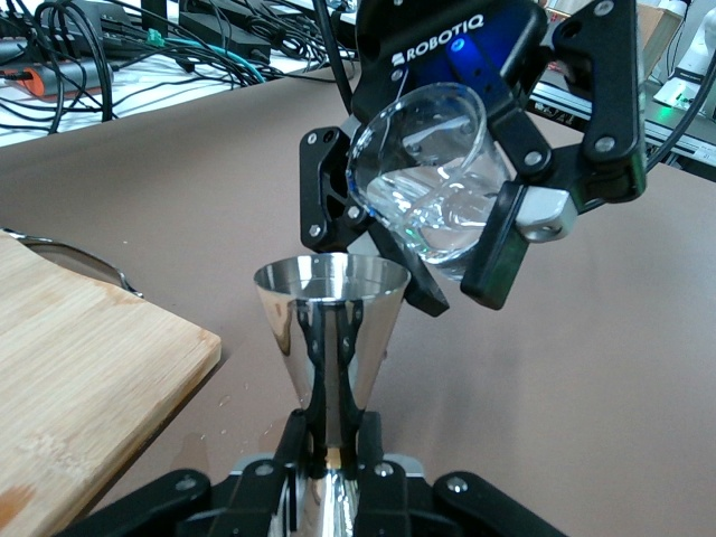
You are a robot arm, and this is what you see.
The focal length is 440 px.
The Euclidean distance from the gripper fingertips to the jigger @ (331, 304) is 71 millimeters.
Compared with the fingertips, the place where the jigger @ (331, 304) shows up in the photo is higher.
